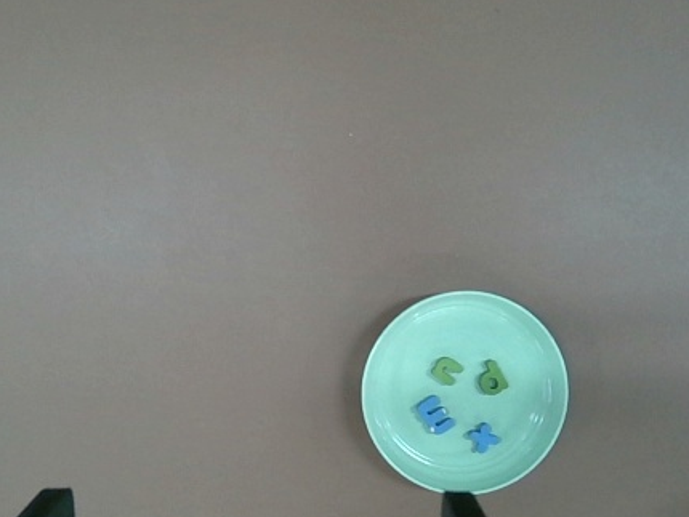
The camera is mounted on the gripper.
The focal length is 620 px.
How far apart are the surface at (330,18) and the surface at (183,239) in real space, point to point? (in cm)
26.3 cm
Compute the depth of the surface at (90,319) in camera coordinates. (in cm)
60.7 cm
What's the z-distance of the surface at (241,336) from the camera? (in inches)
24.3 in
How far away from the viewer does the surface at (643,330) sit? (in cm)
64.1 cm
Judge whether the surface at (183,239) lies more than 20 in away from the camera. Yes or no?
yes
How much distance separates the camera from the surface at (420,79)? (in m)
0.630 m
